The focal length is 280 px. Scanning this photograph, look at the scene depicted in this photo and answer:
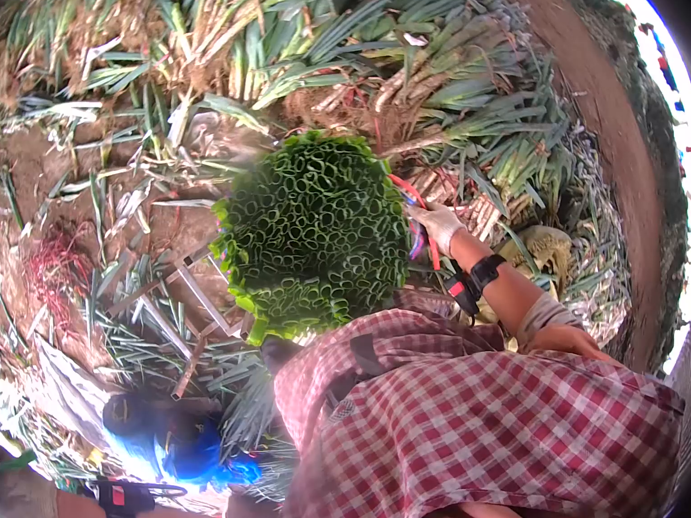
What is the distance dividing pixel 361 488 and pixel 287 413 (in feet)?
1.28

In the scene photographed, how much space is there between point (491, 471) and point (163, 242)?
112.7 cm

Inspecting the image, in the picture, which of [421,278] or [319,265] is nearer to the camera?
[319,265]

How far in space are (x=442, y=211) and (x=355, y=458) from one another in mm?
361

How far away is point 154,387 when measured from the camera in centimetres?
100.3

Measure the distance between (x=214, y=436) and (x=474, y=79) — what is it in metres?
1.79

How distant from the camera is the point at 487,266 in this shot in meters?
0.36

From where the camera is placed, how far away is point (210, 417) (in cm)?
104.9

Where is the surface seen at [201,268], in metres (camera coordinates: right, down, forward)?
(-0.553, 0.030, 0.966)

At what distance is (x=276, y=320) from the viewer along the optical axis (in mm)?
474

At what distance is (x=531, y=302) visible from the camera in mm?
309

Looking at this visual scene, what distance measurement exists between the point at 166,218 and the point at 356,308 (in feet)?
2.73

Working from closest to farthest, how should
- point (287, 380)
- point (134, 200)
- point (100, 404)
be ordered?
point (287, 380)
point (134, 200)
point (100, 404)

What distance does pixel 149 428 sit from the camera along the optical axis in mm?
884

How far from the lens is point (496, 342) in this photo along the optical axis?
0.39 meters

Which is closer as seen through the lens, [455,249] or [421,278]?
[455,249]

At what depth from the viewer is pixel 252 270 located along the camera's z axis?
18.07 inches

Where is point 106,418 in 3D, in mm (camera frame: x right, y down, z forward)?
(-1170, 783, 803)

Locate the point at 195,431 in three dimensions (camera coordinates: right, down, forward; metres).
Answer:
(-0.688, 0.808, 0.976)

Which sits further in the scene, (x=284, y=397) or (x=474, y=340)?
(x=284, y=397)

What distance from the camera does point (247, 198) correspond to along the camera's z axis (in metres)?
0.44

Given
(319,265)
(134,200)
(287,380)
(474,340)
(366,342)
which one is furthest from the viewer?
(134,200)

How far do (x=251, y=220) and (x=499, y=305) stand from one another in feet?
1.33
